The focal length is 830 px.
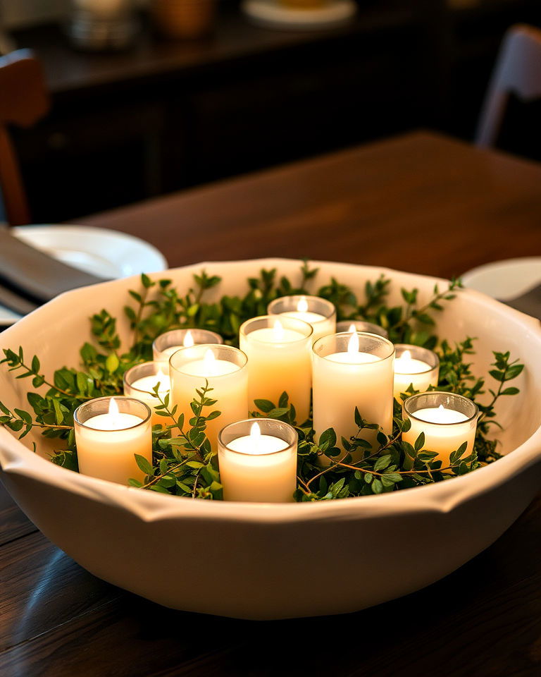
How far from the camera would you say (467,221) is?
4.38 ft

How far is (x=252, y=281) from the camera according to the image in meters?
0.86

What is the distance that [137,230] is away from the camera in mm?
1301

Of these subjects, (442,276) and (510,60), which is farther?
(510,60)

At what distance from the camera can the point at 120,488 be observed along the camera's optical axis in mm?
500

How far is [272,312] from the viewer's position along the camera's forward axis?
0.80 m

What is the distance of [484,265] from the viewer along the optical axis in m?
1.19

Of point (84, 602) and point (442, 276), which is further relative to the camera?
point (442, 276)

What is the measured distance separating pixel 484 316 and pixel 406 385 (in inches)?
4.9

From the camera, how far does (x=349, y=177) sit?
60.0 inches

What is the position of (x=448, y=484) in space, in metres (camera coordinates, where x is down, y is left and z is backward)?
(0.09, -0.11, -0.51)

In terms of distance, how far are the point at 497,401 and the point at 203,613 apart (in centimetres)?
34

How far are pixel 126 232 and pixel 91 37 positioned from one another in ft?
4.63

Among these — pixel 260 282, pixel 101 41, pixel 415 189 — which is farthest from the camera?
pixel 101 41

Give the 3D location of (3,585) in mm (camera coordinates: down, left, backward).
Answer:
(189, 204, -637)

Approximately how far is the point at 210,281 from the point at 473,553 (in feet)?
1.29

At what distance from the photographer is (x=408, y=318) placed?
2.73 ft

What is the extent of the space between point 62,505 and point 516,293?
0.73 metres

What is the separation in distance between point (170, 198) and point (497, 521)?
1.00 metres

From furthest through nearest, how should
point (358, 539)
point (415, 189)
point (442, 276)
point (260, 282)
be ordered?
point (415, 189), point (442, 276), point (260, 282), point (358, 539)

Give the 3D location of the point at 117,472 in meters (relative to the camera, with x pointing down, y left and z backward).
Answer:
(0.10, 0.11, -0.61)

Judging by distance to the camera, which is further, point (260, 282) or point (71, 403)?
point (260, 282)

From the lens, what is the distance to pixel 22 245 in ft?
3.27
